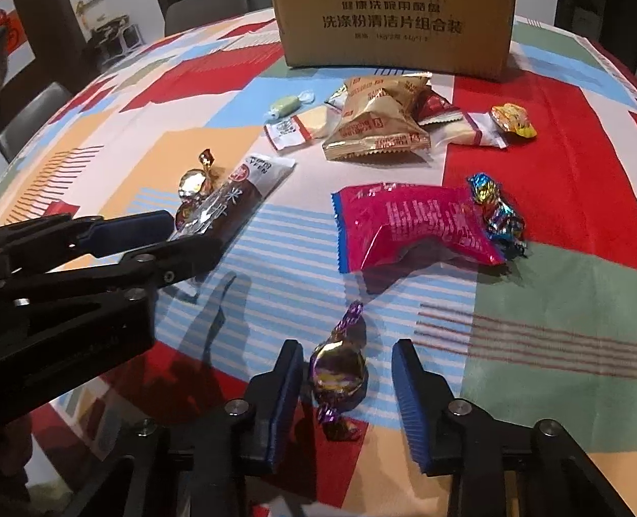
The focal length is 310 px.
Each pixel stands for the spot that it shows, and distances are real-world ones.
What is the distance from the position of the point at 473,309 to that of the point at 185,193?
7.19 inches

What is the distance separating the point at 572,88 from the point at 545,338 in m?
0.318

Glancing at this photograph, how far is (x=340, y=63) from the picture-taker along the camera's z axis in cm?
28.6

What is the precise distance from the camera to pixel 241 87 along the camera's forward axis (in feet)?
1.001

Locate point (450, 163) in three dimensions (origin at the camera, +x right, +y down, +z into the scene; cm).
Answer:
(8.3, -6.1, 18.3)

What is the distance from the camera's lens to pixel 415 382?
0.088 m

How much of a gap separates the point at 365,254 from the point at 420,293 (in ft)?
0.110

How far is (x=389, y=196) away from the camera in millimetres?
141

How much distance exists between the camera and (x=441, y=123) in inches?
7.60

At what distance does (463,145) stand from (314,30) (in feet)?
0.653

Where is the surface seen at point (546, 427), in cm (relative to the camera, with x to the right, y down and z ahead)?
(6.0, 4.6, 5.8)

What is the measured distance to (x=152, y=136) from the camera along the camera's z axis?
0.288m

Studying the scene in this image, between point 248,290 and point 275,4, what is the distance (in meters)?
0.287

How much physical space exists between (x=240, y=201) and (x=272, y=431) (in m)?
0.137

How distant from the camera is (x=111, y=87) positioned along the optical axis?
0.538m

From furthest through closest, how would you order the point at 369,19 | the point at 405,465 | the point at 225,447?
the point at 369,19 → the point at 405,465 → the point at 225,447

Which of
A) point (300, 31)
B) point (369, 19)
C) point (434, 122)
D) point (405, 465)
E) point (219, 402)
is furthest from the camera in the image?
point (300, 31)

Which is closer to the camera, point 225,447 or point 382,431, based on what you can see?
point 225,447

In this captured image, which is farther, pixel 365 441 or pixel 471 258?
pixel 471 258

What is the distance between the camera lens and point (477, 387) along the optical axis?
11.0cm

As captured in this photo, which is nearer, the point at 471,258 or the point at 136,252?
the point at 136,252

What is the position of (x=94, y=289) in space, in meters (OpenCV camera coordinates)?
(-0.074, 0.010, 0.084)

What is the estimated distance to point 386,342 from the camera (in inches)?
5.09
